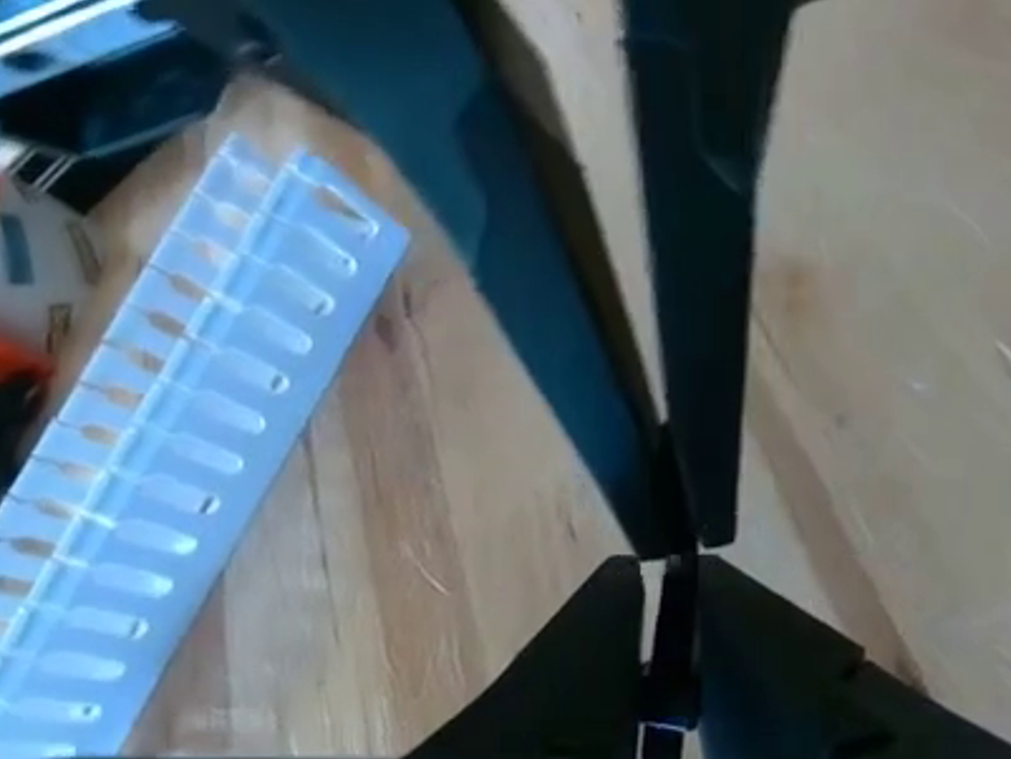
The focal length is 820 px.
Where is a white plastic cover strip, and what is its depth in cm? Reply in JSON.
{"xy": [21, 684], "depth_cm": 22.5}
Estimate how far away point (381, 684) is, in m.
0.21
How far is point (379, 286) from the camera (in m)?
0.27
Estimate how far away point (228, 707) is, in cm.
23.3
